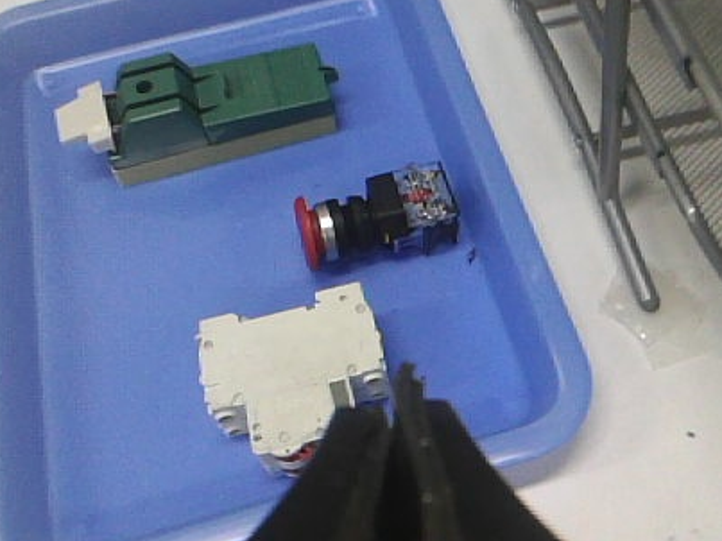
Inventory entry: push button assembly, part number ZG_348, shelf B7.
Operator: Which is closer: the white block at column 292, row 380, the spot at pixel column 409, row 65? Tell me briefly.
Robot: The white block at column 292, row 380 sits closer.
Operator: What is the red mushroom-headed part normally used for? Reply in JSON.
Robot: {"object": "red mushroom-head push button", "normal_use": "stopping a machine in an emergency"}
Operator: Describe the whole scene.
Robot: A blue tray on a white surface holds a green component with a white end, a red mushroom-head push button and a white electrical module. Part of a grey metal rack stands at the upper right. A dark, blurry gripper tip reaches in from the bottom.
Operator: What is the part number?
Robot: The part number is ZG_348.
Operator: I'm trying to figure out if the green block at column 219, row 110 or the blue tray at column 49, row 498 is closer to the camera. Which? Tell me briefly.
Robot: That would be the blue tray.
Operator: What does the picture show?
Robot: It shows three electrical-looking components lying in a blue tray, with a dark gripper at the bottom edge.
